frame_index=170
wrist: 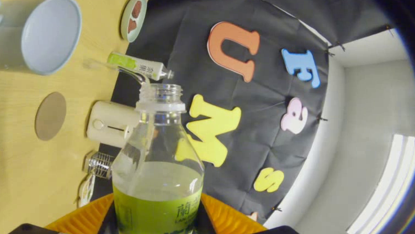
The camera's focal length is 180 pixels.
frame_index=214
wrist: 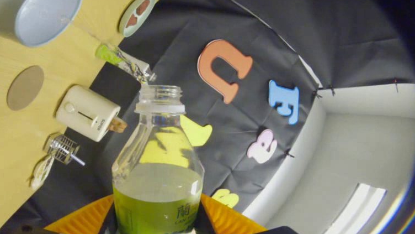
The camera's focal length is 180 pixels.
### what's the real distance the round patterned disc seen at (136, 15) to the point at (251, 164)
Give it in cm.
111.8cm.

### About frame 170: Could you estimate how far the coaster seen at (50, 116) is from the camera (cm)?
25.9cm.

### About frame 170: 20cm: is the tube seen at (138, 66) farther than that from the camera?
Yes.

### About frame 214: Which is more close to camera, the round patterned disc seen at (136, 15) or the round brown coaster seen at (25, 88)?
The round brown coaster.

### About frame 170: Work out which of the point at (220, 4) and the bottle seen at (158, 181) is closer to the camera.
The bottle seen at (158, 181).

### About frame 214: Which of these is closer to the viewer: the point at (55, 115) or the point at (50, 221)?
The point at (55, 115).

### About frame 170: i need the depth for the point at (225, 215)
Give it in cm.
9.7cm.

